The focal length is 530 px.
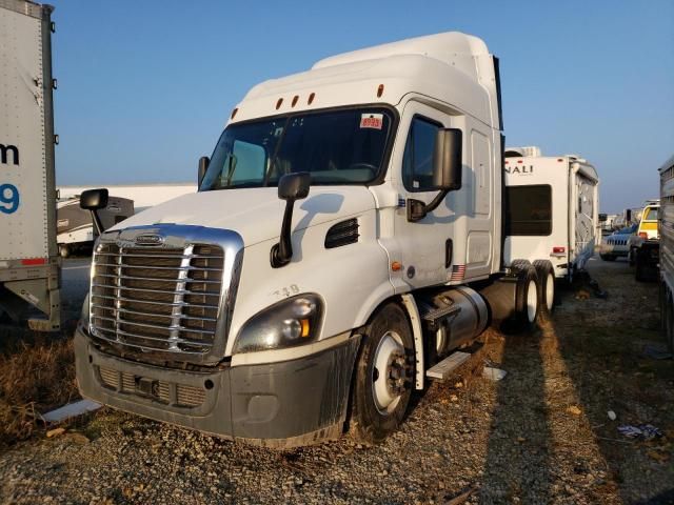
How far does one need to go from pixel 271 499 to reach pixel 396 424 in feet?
4.24

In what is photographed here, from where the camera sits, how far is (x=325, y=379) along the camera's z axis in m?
3.40

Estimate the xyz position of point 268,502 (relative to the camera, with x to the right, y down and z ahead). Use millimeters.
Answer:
(-434, 1574, 3332)

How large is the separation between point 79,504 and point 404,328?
259cm

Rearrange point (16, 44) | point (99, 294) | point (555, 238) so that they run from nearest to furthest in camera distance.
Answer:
1. point (99, 294)
2. point (16, 44)
3. point (555, 238)

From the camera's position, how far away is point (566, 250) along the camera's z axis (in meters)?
10.1

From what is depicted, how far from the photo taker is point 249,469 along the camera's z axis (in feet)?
12.3

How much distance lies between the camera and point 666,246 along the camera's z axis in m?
7.39

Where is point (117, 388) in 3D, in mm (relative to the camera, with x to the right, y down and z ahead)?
(-1545, 960, 3727)

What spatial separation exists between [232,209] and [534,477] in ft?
9.19

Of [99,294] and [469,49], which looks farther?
[469,49]

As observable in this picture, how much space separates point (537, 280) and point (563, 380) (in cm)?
312

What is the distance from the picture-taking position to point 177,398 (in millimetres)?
3424

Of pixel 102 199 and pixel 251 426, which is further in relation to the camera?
pixel 102 199

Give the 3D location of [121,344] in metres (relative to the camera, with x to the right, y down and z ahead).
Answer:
(-1.50, 0.64, 3.68)

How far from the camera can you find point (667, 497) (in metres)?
3.34

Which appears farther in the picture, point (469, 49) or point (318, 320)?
point (469, 49)

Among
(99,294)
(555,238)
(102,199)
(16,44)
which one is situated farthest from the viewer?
(555,238)

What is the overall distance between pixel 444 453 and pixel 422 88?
3.17 meters

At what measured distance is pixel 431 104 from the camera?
5094mm

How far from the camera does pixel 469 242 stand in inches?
231

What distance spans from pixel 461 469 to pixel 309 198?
7.36ft

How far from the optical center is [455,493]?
11.2 ft
